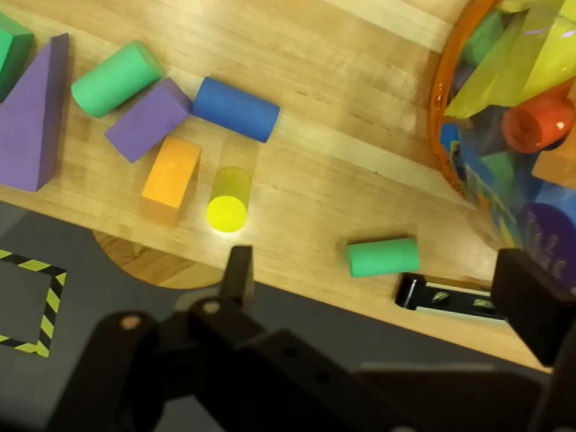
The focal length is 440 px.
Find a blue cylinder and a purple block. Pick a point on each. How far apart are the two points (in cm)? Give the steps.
Blue cylinder: at (235, 110), depth ≈ 39.2 cm
Purple block: at (149, 120), depth ≈ 40.2 cm
Offset across the image ≈ 8.0 cm
Depth offset = 40.2 - 39.2 = 1.0 cm
Straight-line distance = √(offset across the image² + depth offset²) = √(8.0² + 1.0²) = 8.1 cm
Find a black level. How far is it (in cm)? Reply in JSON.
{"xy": [452, 298], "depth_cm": 52.1}
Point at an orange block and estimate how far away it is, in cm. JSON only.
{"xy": [170, 173], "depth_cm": 42.7}
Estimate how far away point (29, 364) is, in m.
1.791
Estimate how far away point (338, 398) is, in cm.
7.6
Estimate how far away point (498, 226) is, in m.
0.346
